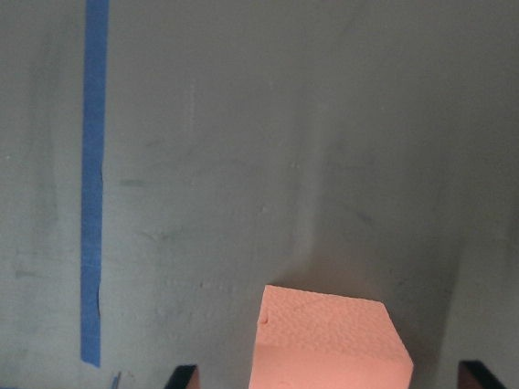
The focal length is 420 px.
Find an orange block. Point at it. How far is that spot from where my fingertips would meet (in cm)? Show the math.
Where the fingertips would meet: at (325, 373), depth ~ 16.0 cm
Orange block: at (332, 367), depth ~ 15.4 cm
Ahead = object depth - fingertip depth = 15.4 - 16.0 = -0.6 cm
Right of the fingertips ~ 0.2 cm
Down from the fingertips ~ -0.5 cm
Total distance = sqrt(ahead**2 + right**2 + down**2) = sqrt((-0.6)**2 + 0.2**2 + (-0.5)**2) = 0.8 cm
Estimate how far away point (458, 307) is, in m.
0.211
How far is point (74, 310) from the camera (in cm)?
21.3
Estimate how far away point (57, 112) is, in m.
0.194
